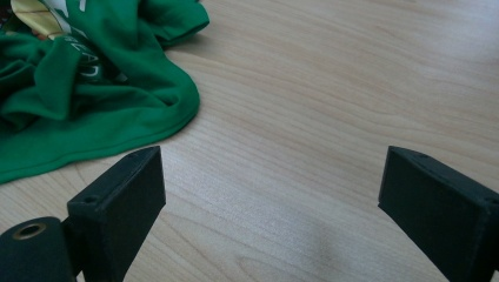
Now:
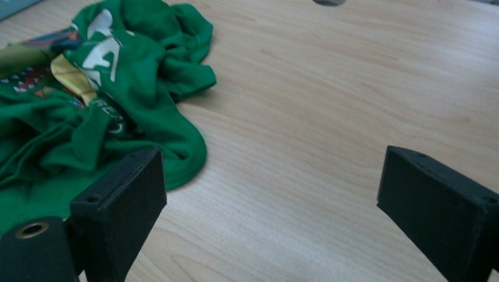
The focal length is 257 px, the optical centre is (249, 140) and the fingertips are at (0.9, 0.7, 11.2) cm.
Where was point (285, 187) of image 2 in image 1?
[291, 136]
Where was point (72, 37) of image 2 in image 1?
out of view
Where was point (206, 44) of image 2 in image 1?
out of view
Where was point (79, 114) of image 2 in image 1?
[40, 47]
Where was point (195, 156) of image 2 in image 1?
[186, 103]
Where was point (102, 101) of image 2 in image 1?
[73, 38]
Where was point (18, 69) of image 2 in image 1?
out of view
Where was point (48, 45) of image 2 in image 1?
out of view
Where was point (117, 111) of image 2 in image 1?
[91, 51]
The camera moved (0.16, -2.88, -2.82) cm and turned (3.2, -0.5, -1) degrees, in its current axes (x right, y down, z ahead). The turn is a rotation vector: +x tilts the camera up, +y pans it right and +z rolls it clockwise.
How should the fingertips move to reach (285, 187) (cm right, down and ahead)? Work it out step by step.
Same point in image 1: (291, 136)
Lens distortion: small
With the camera's turn undone = (291, 136) rotated by (-3.2, 0.5, 1) degrees = (293, 151)
Disparity in y = 151 − 187 = -36 px
Pixels from centre = 151 − 140 = 11 px
Depth = (focal length × move down − pixels from centre × move ahead) ÷ disparity = (257 × (-2.88) − 11 × (-2.82)) ÷ (-36) = (-740.16 − (-31.02)) ÷ (-36) = -709.14 ÷ (-36) = 19.7 cm
Right of the camera = (x − centre x) × depth ÷ focal length = (285 − 249) × 19.7 ÷ 257 = 2.8 cm
Down from the camera = (y − centre y) × depth ÷ focal length = (187 − 140) × 19.7 ÷ 257 = 3.6 cm
From the fingertips = (right, down, depth) − fingertips = (2.8, 3.6, 19.7) − (0.9, 0.7, 11.2) = (1.9, 2.9, 8.5) cm
Between the fingers? no
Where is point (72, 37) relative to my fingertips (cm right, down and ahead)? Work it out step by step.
Same point in image 1: out of view, so can't triangulate
Depth by eye ≈ 21.2 cm
Right of the camera ≈ -14.8 cm
Down from the camera ≈ -8.7 cm
From the fingertips = (right, down, depth) − fingertips = (-14.8, -8.7, 21.2) − (0.9, 0.7, 11.2) = (-15.7, -9.4, 10.0) cm
Between the fingers? no
